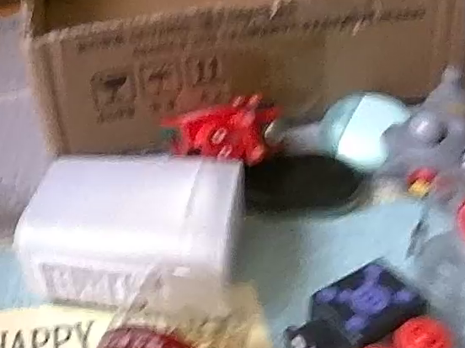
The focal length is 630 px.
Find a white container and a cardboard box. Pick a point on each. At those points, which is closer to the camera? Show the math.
White container: at (102, 219), depth: about 24.1 cm
Cardboard box: at (157, 18), depth: about 28.7 cm
Compare the depths: 24.1 < 28.7
Closer: white container
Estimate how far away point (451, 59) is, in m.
0.330
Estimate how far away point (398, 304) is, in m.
0.209
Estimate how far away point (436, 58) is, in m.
0.327
